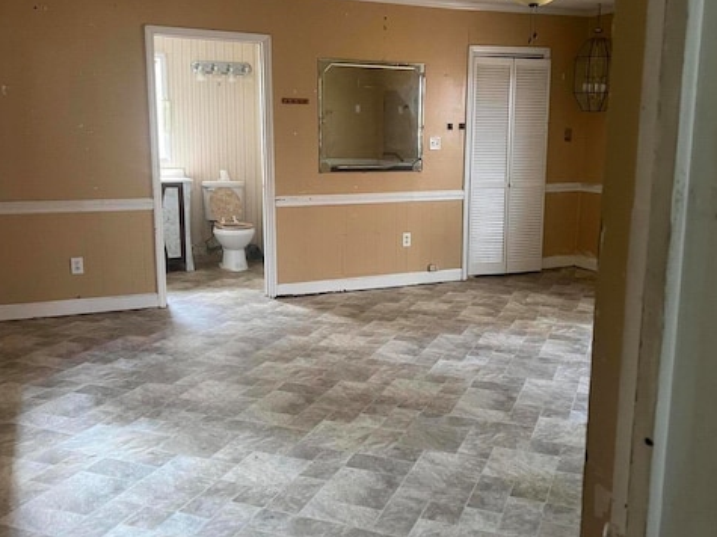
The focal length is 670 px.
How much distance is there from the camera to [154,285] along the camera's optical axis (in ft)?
17.5

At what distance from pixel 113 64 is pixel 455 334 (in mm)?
3184

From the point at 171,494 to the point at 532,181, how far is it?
15.8 feet

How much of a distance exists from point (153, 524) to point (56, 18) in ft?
12.5

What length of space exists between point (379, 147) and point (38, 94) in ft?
8.89

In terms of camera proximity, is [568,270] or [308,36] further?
[568,270]

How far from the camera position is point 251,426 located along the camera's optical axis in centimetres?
327

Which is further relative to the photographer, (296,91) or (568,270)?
(568,270)

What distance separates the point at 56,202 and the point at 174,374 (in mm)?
1895

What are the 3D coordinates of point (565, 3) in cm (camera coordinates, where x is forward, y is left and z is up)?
(587, -185, 237)

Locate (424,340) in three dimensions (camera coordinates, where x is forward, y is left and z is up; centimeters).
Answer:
(459, -46, -49)

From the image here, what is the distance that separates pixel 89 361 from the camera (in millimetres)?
4162

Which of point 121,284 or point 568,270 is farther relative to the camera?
point 568,270

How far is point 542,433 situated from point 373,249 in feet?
10.0

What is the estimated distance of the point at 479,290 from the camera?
5999mm

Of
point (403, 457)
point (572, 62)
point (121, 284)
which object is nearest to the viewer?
point (403, 457)

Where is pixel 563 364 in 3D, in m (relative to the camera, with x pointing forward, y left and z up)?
(4.14, -1.28, -0.60)

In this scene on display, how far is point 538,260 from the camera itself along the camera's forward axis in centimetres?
667

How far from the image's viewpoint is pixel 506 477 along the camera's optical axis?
2.80 m

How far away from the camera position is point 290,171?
560 cm

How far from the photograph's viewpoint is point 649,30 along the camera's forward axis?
442 mm

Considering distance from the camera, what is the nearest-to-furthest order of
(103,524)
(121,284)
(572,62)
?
(103,524) → (121,284) → (572,62)

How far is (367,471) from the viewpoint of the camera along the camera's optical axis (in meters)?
2.84
